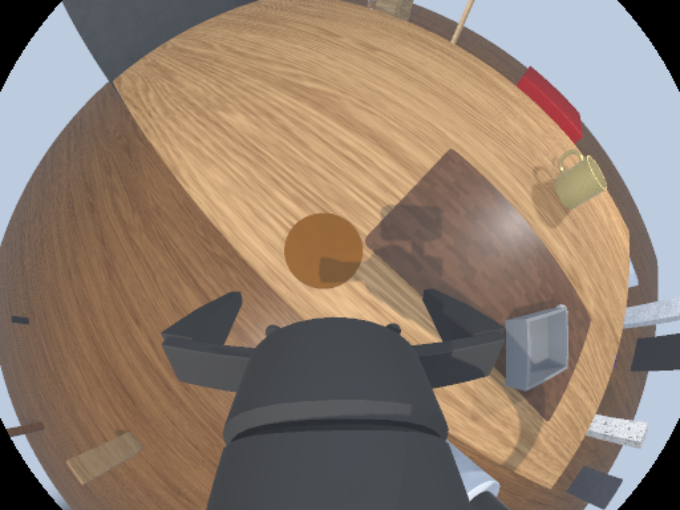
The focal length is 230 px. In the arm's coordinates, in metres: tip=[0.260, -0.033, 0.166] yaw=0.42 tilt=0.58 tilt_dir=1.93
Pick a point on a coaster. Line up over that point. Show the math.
Coaster: pixel (323, 250)
Where the gripper would land: (327, 307)
Offset right in the image ~ -0.005 m
Offset up in the image ~ 0.067 m
Image right, in the arm's axes = (cos(yaw), sin(yaw)) = (cos(0.42), sin(0.42)) = (0.913, 0.408)
Image up, in the arm's axes = (-sin(yaw), cos(yaw)) = (-0.408, 0.913)
Move = offset right * image right + offset up * image up = -0.005 * (0.913, 0.408) + 0.067 * (-0.408, 0.913) = (-0.032, 0.059) m
Goal = tip + move = (0.260, -0.033) + (-0.032, 0.059) = (0.228, 0.026) m
Distance to move = sqrt((-0.032)**2 + 0.059**2) = 0.067 m
Lined up before moving (within 0.02 m)? 0.067 >= 0.02, so no
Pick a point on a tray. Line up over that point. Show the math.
Tray: pixel (542, 347)
Where the gripper would land: (327, 307)
Offset right in the image ~ 0.348 m
Offset up in the image ~ -0.096 m
Image right, in the arm's axes = (cos(yaw), sin(yaw)) = (cos(0.42), sin(0.42)) = (0.913, 0.408)
Image up, in the arm's axes = (-sin(yaw), cos(yaw)) = (-0.408, 0.913)
Move = offset right * image right + offset up * image up = 0.348 * (0.913, 0.408) + (-0.096) * (-0.408, 0.913) = (0.357, 0.054) m
Goal = tip + move = (0.260, -0.033) + (0.357, 0.054) = (0.617, 0.021) m
Distance to move = sqrt(0.357**2 + 0.054**2) = 0.361 m
Lined up before moving (within 0.02 m)? 0.361 >= 0.02, so no
